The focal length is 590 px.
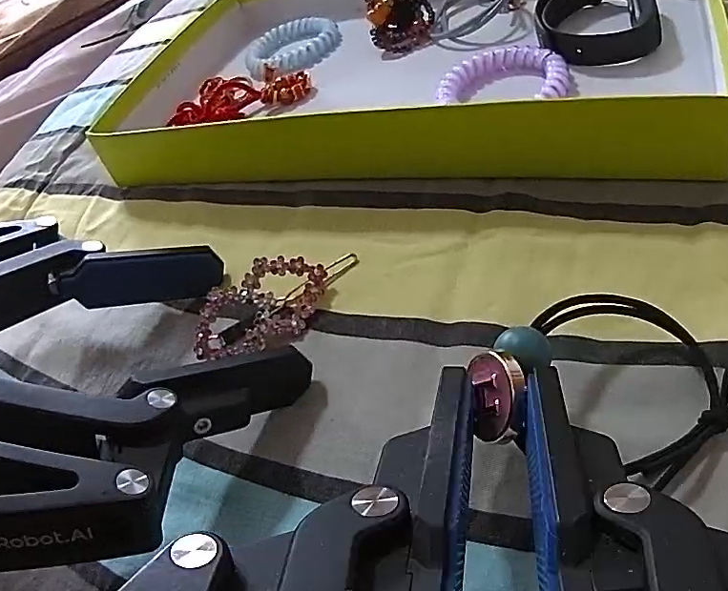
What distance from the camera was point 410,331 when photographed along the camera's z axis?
16.9 centimetres

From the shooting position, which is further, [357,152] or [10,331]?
[10,331]

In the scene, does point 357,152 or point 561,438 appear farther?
point 357,152

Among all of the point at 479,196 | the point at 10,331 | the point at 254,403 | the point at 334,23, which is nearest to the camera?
the point at 254,403

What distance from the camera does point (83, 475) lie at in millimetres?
106

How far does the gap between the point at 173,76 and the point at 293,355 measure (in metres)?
0.22

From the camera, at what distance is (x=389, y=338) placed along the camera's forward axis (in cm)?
17.1

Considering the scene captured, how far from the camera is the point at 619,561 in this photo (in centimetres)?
6.7

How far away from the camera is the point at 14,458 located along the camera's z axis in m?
0.10

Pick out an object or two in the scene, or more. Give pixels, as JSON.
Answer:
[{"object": "black cord necklace", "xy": [675, 362]}]

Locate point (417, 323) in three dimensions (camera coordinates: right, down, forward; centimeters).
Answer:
(1.5, 0.8, 17.1)

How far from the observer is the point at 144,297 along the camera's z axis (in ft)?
0.65

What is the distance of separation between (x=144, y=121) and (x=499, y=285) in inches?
8.71

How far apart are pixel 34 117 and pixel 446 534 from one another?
752 mm

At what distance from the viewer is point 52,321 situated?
237 mm

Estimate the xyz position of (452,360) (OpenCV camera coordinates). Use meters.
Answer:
(0.024, 0.018, 0.158)

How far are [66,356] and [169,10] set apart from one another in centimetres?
37.6

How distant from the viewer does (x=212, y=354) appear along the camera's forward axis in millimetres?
191
